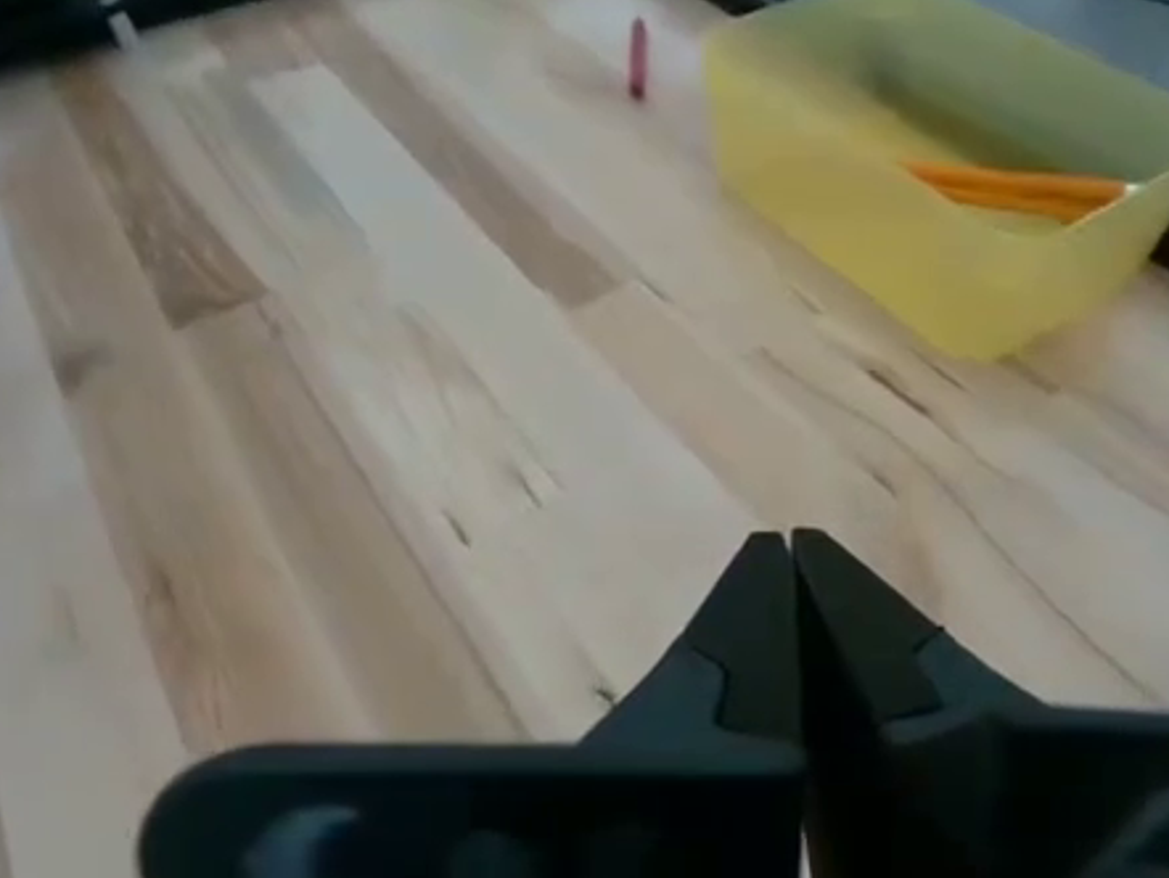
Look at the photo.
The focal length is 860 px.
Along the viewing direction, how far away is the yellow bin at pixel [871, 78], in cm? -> 44.3 cm
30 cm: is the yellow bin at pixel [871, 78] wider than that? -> nope
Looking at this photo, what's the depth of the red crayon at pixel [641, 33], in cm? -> 50.7 cm
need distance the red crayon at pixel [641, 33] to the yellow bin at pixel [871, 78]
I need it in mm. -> 148 mm
